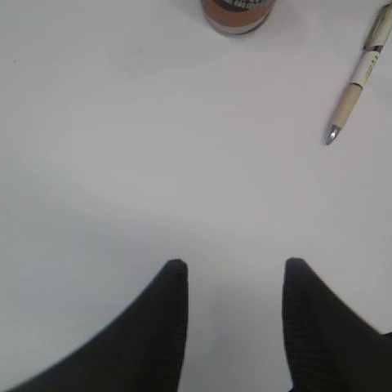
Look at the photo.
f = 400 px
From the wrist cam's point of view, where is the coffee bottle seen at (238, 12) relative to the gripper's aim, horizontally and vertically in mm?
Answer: Move 3 millimeters to the right and 82 millimeters up.
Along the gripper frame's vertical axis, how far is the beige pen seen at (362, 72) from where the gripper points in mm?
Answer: Just 38 millimeters up.
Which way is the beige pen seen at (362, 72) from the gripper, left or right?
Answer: Right, I think.
